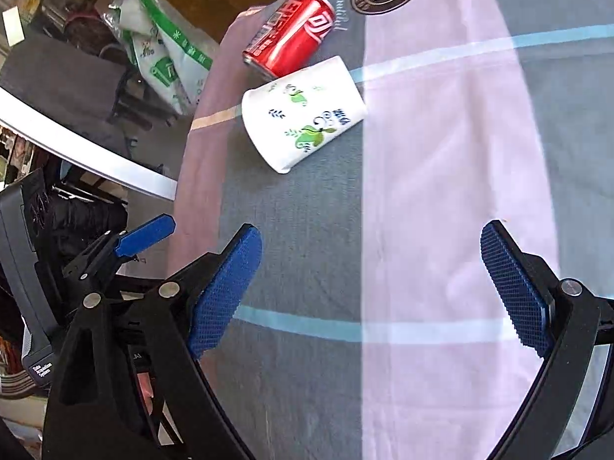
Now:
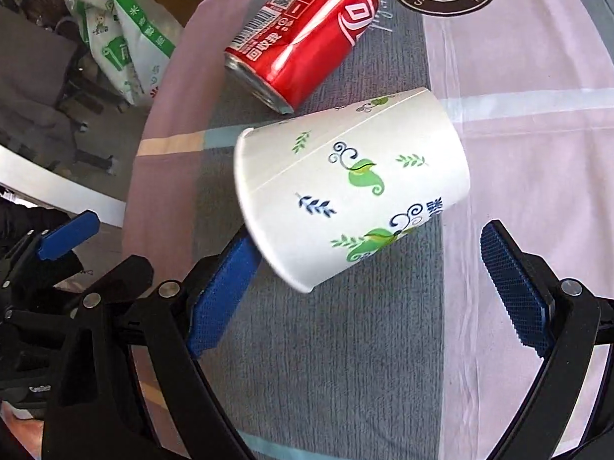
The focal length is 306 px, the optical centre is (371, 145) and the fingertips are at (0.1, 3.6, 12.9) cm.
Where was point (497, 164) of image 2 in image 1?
[399, 100]
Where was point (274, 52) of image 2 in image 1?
[268, 50]
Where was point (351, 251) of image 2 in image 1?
[296, 140]
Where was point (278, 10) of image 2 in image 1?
[271, 26]
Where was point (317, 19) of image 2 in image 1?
[292, 29]
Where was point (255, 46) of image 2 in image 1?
[258, 48]
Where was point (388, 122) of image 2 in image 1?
[311, 73]
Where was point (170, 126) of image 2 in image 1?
[213, 108]
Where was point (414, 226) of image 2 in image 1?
[330, 127]
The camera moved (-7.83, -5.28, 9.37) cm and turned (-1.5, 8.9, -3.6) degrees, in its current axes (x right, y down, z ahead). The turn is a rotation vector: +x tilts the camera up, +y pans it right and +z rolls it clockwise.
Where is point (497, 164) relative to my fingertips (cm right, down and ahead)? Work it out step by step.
In image 1: (399, 100)
Lens distortion: small
Corrected for the turn = (399, 100) rotated by (1.5, -8.9, 3.6) degrees = (354, 92)
Disparity in x = 354 - 497 = -143 px
Pixels from centre = 354 - 371 = -17 px
Depth = (focal length · move right - pixels from centre · move ahead) / disparity = (306 · (-7.83) - (-17) · 9.37) / (-143) = (-2395.98 - (-159.29)) / (-143) = -2236.69 / (-143) = 15.6 cm
Right of the camera ≈ 6.9 cm
Down from the camera ≈ 1.1 cm
From the fingertips = (right, down, depth) - fingertips = (6.9, 1.1, 15.6) - (0.1, 3.6, 12.9) = (6.8, -2.5, 2.7) cm
Would closing now pinch that exact spot? no
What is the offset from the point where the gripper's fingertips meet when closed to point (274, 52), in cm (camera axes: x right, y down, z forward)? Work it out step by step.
In image 1: (268, 50)
Lens distortion: too large to triangulate
Depth by eye ≈ 14.8 cm
Right of the camera ≈ -5.0 cm
Down from the camera ≈ -4.8 cm
From the fingertips = (right, down, depth) - fingertips = (-5.0, -4.8, 14.8) - (0.1, 3.6, 12.9) = (-5.1, -8.4, 1.9) cm
Would closing now pinch that exact spot? no
